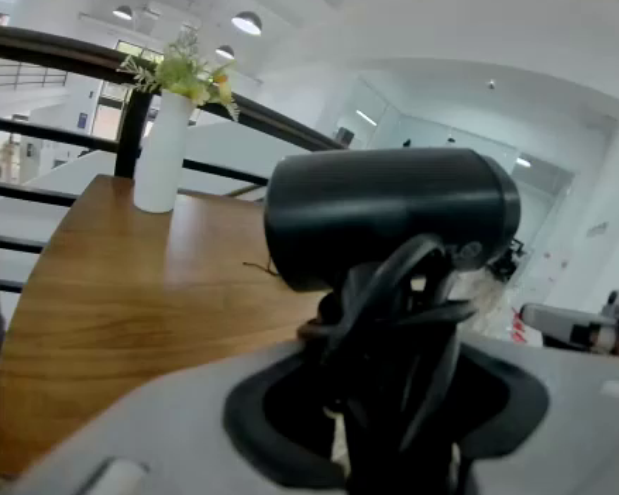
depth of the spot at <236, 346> 27.4 cm
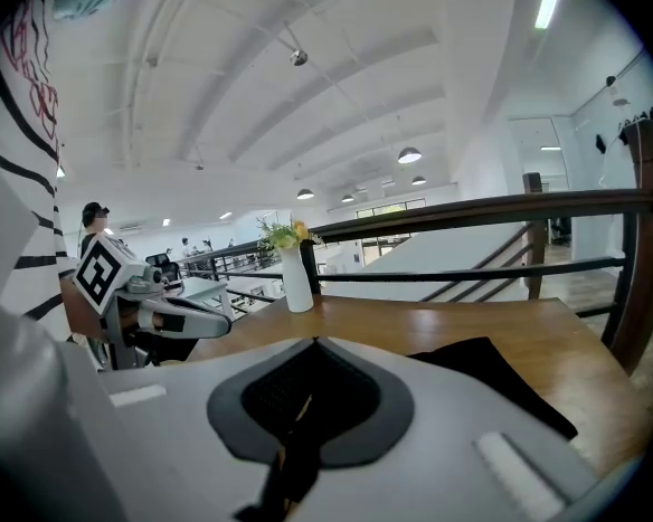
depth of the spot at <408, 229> 54.1 cm
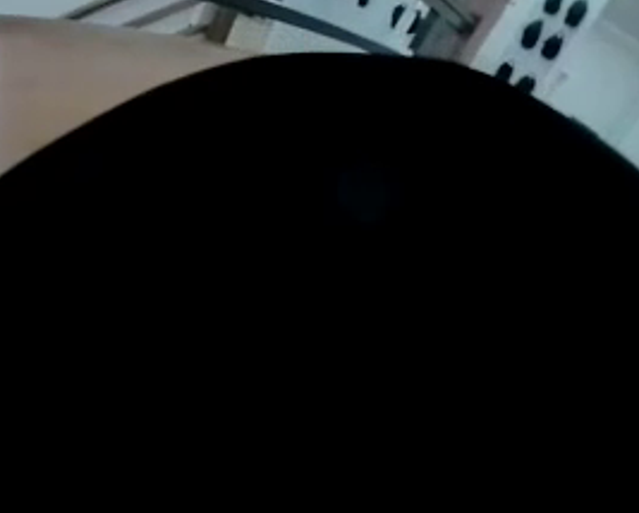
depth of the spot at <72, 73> 22.2 cm
